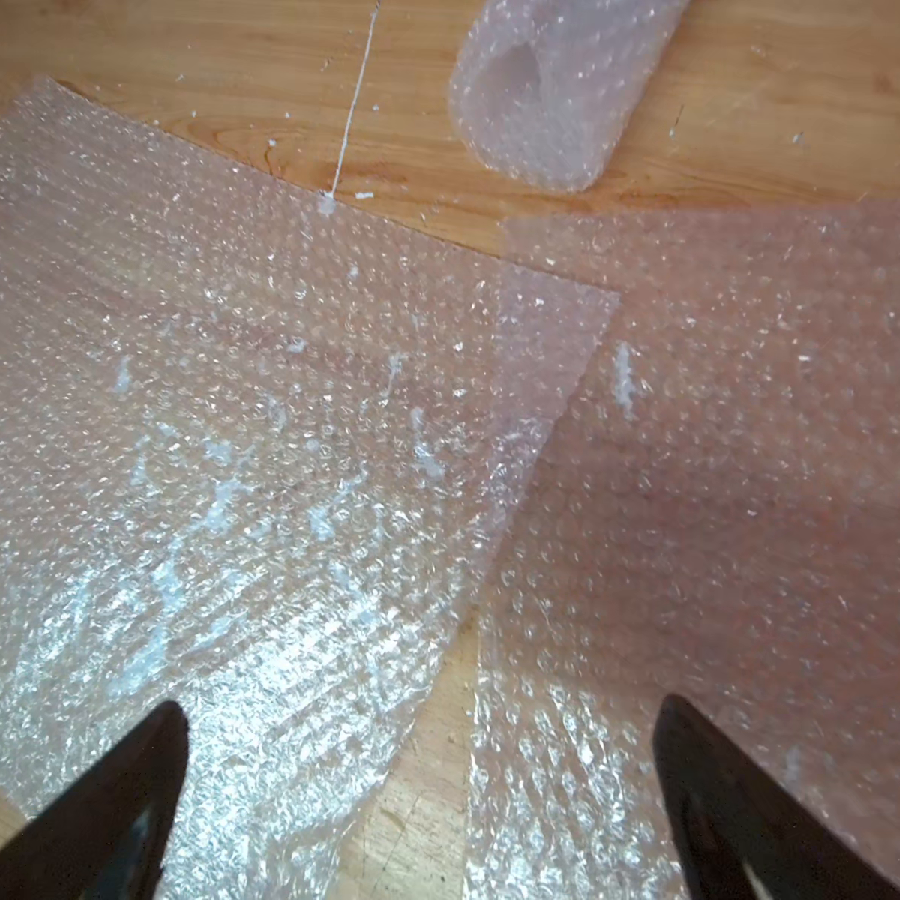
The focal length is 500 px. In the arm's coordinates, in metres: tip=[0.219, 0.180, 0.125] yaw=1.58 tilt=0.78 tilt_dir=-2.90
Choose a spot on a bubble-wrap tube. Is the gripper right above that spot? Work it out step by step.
Bubble-wrap tube: pixel (556, 64)
Spot straight below the gripper: (487, 663)
Gap right in the image ~ 0.038 m
Gap up in the image ~ 0.207 m
Image right, in the arm's axes = (cos(yaw), sin(yaw)) = (cos(1.58), sin(1.58)) = (-0.009, 1.000)
Image up, in the arm's axes = (-sin(yaw), cos(yaw)) = (-1.000, -0.009)
Move = gap right * image right + gap up * image up = 0.038 * (-0.009, 1.000) + 0.207 * (-1.000, -0.009) = (-0.207, 0.036) m
Target = tip + move = (0.219, 0.180) + (-0.207, 0.036) = (0.012, 0.216) m
Distance to move = sqrt((-0.207)**2 + 0.036**2) = 0.210 m
Lined up (within 0.02 m)? 0.210 >= 0.02, so no
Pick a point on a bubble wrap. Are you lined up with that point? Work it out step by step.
Bubble wrap: pixel (162, 460)
Spot straight below the gripper: (487, 663)
Gap right in the image ~ -0.160 m
Gap up in the image ~ 0.082 m
Image right, in the arm's axes = (cos(yaw), sin(yaw)) = (cos(1.58), sin(1.58)) = (-0.009, 1.000)
Image up, in the arm's axes = (-sin(yaw), cos(yaw)) = (-1.000, -0.009)
Move = gap right * image right + gap up * image up = -0.160 * (-0.009, 1.000) + 0.082 * (-1.000, -0.009) = (-0.081, -0.161) m
Target = tip + move = (0.219, 0.180) + (-0.081, -0.161) = (0.138, 0.019) m
Distance to move = sqrt((-0.081)**2 + (-0.161)**2) = 0.180 m
Lined up (within 0.02 m)? 0.180 >= 0.02, so no
